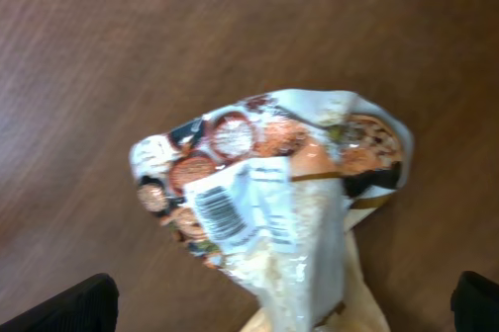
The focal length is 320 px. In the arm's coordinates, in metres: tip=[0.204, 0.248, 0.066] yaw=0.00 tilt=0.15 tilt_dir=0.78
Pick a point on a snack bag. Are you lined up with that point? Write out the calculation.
Snack bag: pixel (254, 178)
Going straight down, the gripper lands at: (284, 227)
Error right in the image ≈ -0.011 m
Error up in the image ≈ 0.019 m
Image right, in the arm's axes = (cos(yaw), sin(yaw)) = (cos(0.00), sin(0.00)) = (1.000, 0.000)
Image up, in the arm's axes = (-sin(yaw), cos(yaw)) = (0.000, 1.000)
Move = error right × image right + error up × image up = -0.011 × (1.000, 0.000) + 0.019 × (0.000, 1.000) = (-0.011, 0.019) m
Goal = tip + move = (0.204, 0.248) + (-0.011, 0.019) = (0.193, 0.267) m
Length of the move = √((-0.011)² + 0.019²) = 0.022 m
Lined up (within 0.02 m)? 0.022 ≥ 0.02, so no
